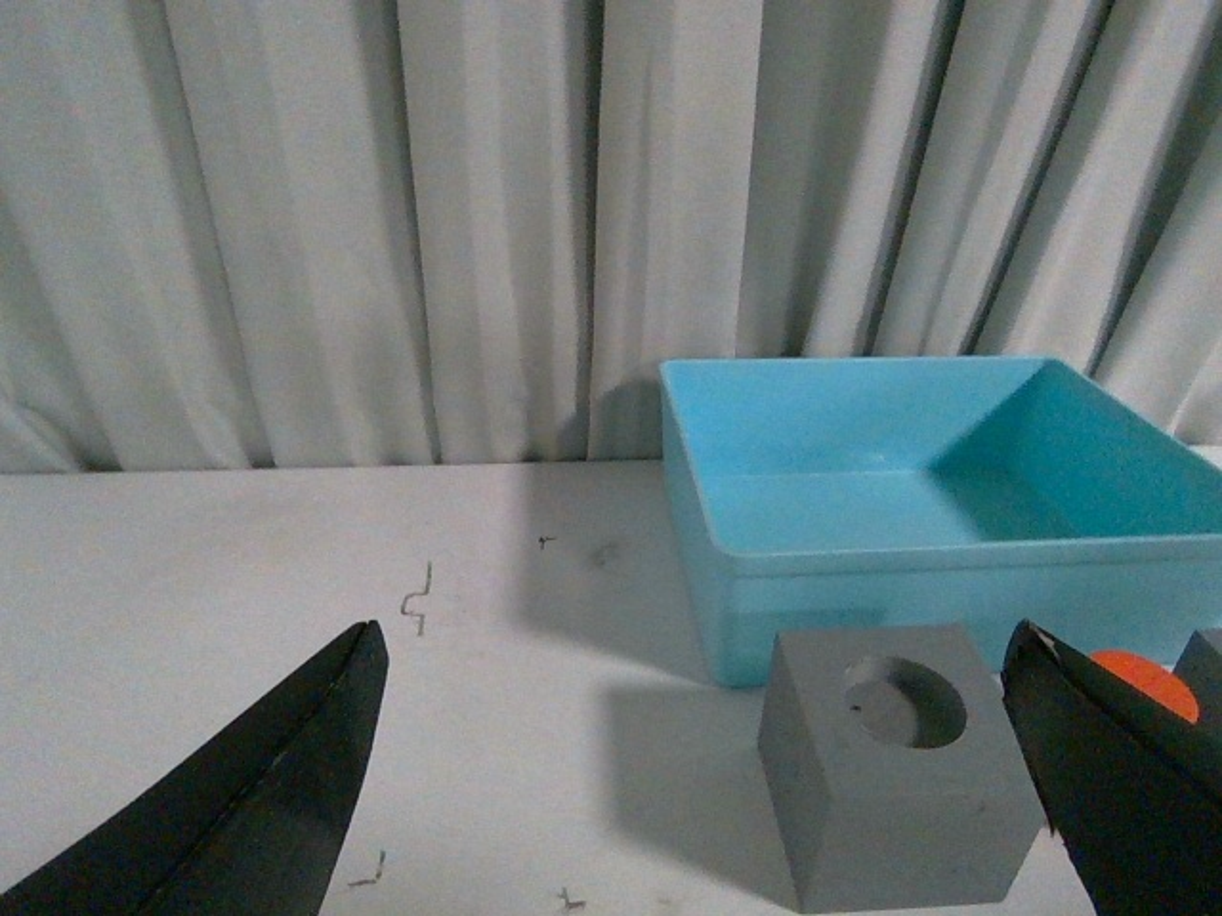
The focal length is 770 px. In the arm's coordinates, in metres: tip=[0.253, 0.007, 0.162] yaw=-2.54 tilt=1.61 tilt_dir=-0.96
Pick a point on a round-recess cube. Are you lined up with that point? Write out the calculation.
Round-recess cube: pixel (898, 787)
Going straight down, the gripper lands: below the image
Gap right in the image ≈ 0.104 m
Gap up in the image ≈ 0.116 m
Image right, in the arm's axes = (cos(yaw), sin(yaw)) = (cos(-2.54), sin(-2.54)) = (-0.824, -0.566)
Image up, in the arm's axes = (-sin(yaw), cos(yaw)) = (0.566, -0.824)
Move = gap right × image right + gap up × image up = 0.104 × (-0.824, -0.566) + 0.116 × (0.566, -0.824) = (-0.020, -0.154) m
Goal = tip + move = (0.253, 0.007) + (-0.020, -0.154) = (0.233, -0.147) m
Length of the move = √((-0.020)² + (-0.154)²) = 0.155 m
Lined up (within 0.02 m)? 0.155 ≥ 0.02, so no
